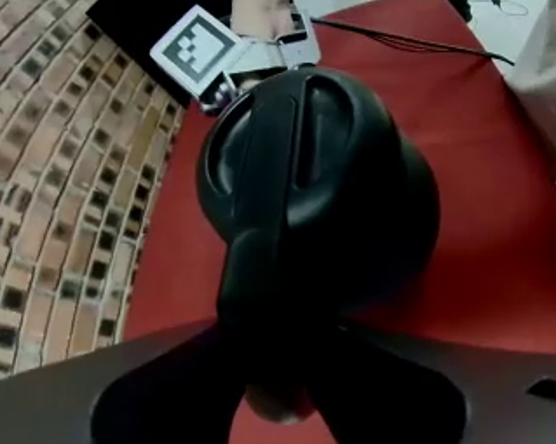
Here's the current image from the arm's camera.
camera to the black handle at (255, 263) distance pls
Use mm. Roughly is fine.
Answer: 81 millimetres
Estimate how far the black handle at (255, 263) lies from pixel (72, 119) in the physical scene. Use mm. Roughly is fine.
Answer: 712 millimetres
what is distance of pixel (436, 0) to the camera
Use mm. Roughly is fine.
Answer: 368 millimetres
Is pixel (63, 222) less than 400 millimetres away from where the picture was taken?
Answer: No
